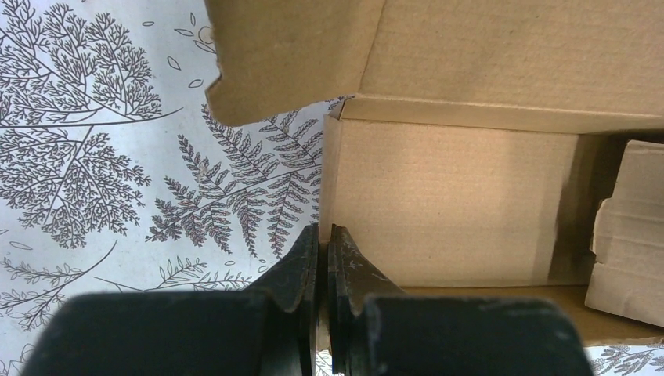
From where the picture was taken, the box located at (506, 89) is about 11 centimeters away.
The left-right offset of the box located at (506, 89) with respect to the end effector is 6 centimeters right.
